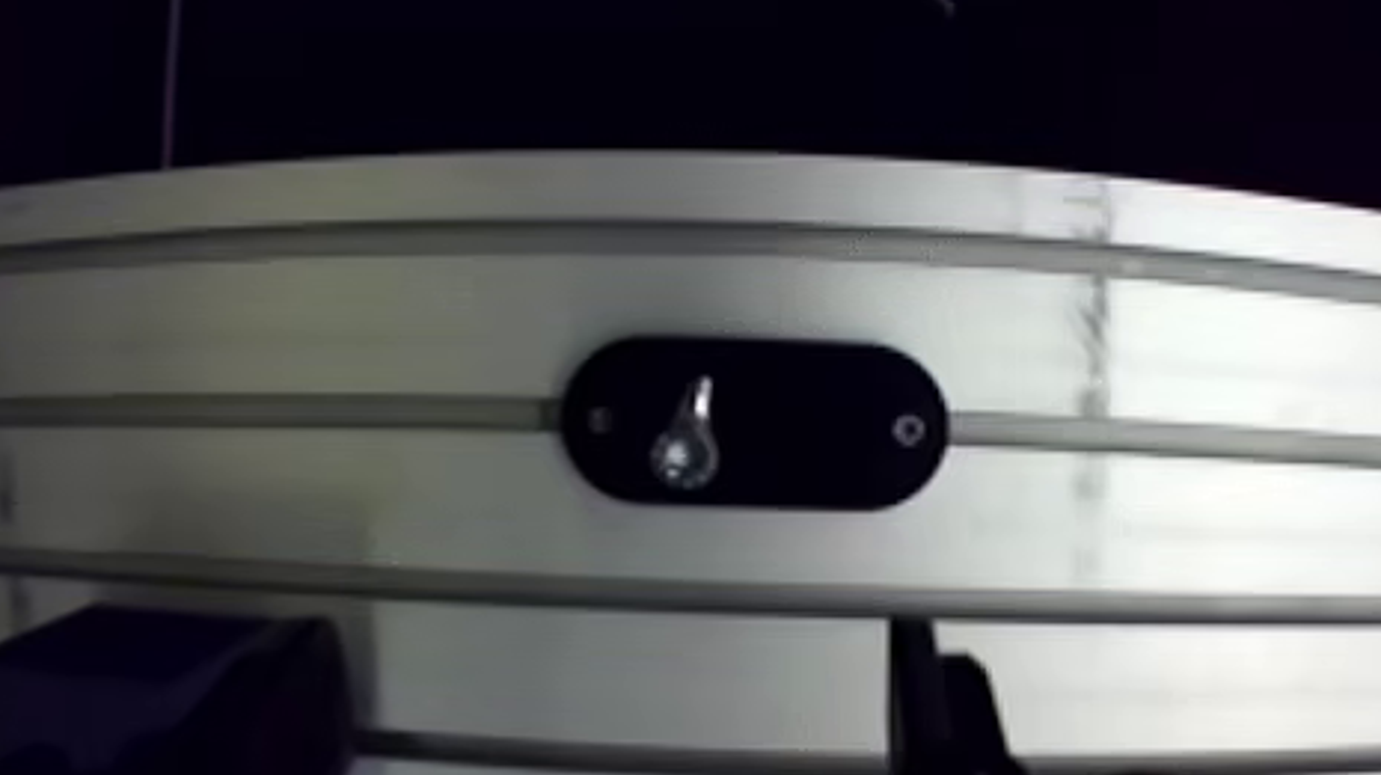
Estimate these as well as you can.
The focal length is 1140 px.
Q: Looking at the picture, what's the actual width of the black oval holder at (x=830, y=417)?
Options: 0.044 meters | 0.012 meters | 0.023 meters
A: 0.044 meters
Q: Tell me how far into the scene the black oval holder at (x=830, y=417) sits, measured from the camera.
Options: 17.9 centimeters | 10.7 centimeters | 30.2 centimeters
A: 30.2 centimeters
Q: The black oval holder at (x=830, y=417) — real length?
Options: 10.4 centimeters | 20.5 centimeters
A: 10.4 centimeters
